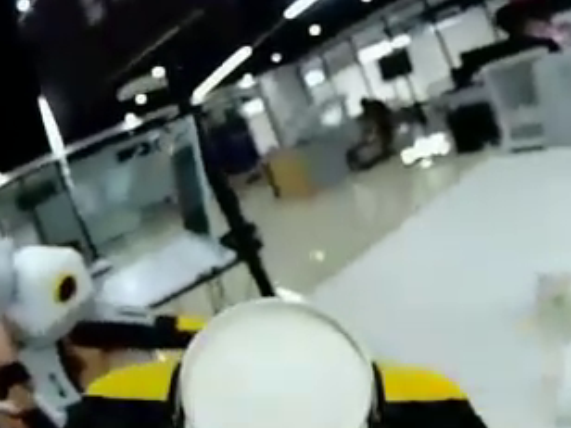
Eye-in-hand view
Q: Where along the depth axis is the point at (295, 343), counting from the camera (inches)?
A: 4.2 in
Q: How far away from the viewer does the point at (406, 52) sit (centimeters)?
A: 429.2 cm
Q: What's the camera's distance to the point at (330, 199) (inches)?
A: 196.1 in
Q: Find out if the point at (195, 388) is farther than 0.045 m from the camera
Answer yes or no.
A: yes
